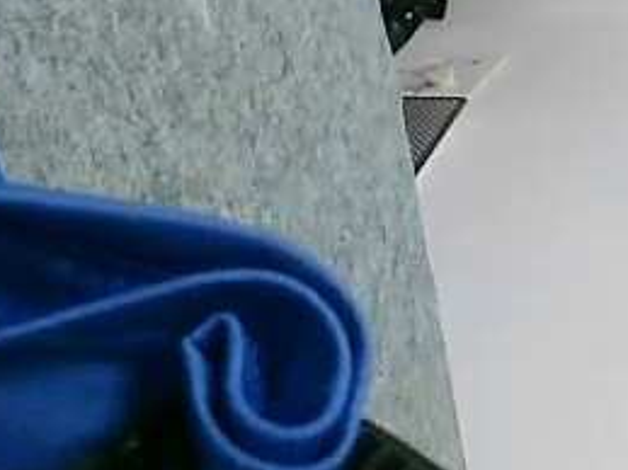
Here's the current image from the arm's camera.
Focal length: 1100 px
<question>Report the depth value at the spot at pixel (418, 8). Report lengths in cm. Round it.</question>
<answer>179 cm</answer>
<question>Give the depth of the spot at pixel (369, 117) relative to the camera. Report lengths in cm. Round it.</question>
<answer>42 cm</answer>
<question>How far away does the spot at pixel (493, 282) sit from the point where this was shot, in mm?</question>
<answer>1060 mm</answer>
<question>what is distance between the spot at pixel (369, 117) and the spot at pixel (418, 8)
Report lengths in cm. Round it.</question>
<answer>141 cm</answer>
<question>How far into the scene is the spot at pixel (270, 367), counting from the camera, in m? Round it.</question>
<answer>0.13 m</answer>
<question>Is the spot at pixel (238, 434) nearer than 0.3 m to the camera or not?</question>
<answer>Yes</answer>
